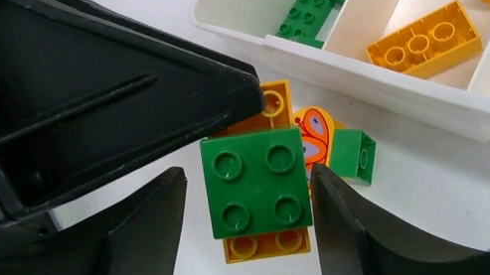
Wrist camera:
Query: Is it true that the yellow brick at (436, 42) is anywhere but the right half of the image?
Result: no
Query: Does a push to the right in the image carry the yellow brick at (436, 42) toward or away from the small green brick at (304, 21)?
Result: away from
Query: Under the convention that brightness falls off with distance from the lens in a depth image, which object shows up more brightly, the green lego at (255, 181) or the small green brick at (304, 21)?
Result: the green lego
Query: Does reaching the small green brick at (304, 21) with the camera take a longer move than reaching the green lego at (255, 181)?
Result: yes
